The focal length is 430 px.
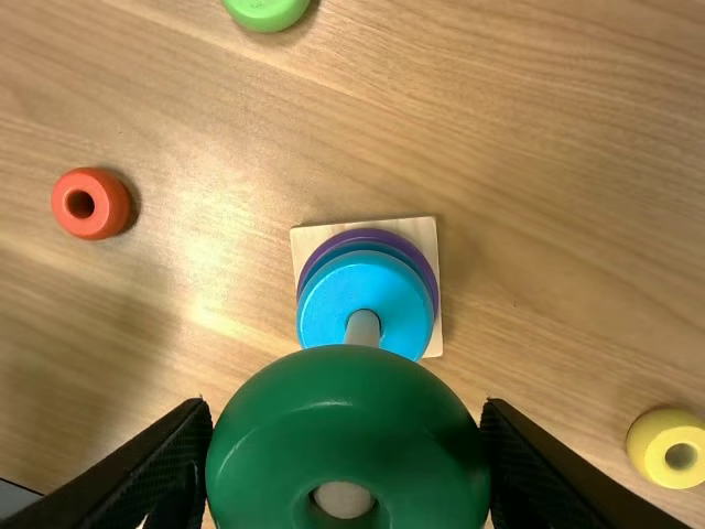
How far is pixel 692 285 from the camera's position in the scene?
0.256 metres

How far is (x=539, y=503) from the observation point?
0.222ft

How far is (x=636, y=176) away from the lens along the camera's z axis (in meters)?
0.245

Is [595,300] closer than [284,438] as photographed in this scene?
No

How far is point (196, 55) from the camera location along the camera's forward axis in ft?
0.815

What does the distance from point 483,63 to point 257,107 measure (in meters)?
0.132

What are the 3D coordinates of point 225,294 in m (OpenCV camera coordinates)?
(-0.077, 0.018, 0.276)

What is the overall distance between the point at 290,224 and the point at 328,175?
0.124ft

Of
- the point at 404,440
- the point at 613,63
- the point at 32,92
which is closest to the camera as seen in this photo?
the point at 404,440

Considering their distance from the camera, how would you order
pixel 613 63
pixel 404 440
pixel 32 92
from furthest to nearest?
pixel 32 92
pixel 613 63
pixel 404 440

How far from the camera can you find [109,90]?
0.839 ft

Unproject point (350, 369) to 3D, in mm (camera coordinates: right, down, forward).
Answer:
(1, 19, 80)

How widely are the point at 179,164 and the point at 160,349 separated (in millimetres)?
123

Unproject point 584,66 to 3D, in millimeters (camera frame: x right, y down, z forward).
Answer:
(133, -112, 236)

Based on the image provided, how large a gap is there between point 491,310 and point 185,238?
198 millimetres

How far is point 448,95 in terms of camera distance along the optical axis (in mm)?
244

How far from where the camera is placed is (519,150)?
247 millimetres

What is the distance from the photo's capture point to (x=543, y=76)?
238 mm

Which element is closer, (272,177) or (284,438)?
(284,438)

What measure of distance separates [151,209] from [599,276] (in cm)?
28.0

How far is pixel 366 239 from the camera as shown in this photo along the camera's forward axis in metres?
0.219
